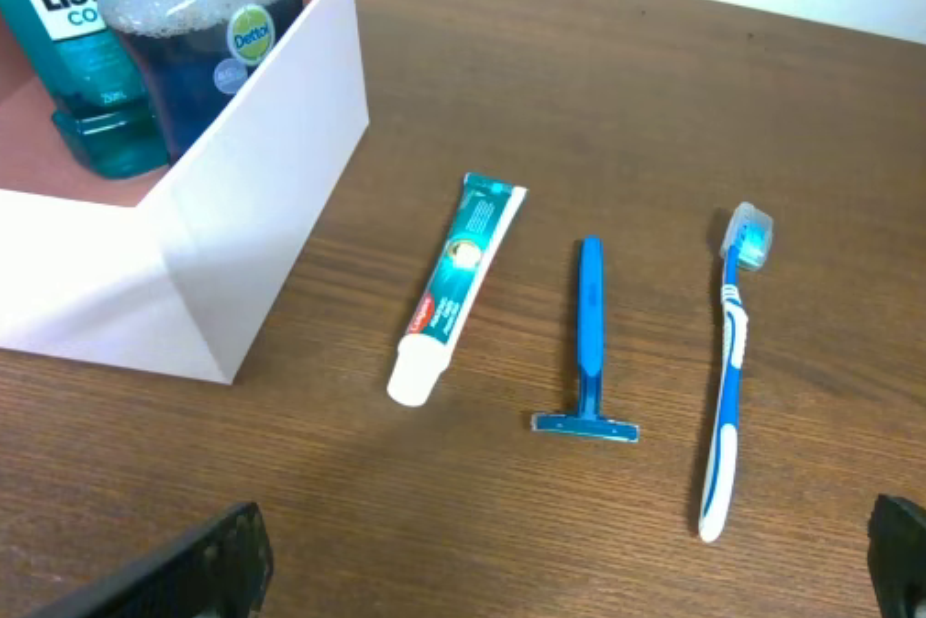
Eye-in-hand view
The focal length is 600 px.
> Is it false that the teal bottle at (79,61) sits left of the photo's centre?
No.
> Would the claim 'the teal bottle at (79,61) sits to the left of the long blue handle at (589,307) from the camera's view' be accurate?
Yes.
